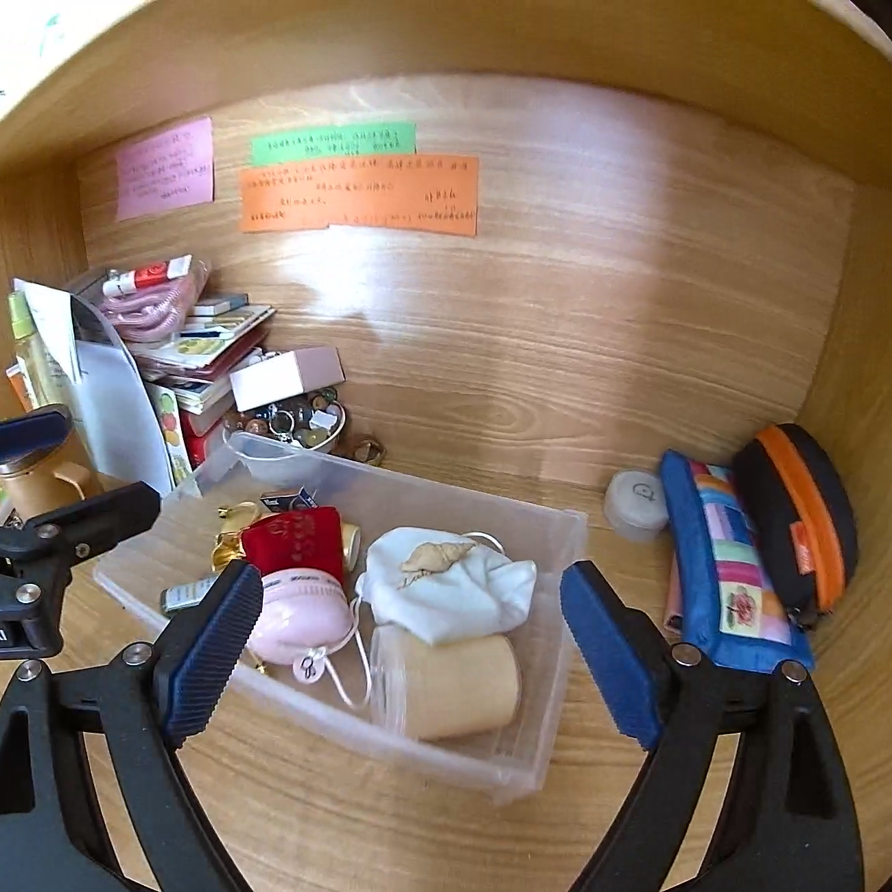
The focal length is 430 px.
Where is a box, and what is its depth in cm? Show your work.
Location: (284, 376)
Opposite edges: (280, 355), (292, 396)
Size in the image = sqrt((292 - 280)^2 + (396 - 355)^2) = 43 px
True size: about 3.4 cm
Depth = focal length * true size / size in the image = 430 * 3.4 / 43 = 34.0 cm
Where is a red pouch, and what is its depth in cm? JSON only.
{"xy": [307, 537], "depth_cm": 27.0}
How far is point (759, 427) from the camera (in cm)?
28.6
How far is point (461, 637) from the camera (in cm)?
19.1
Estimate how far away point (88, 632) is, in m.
0.23
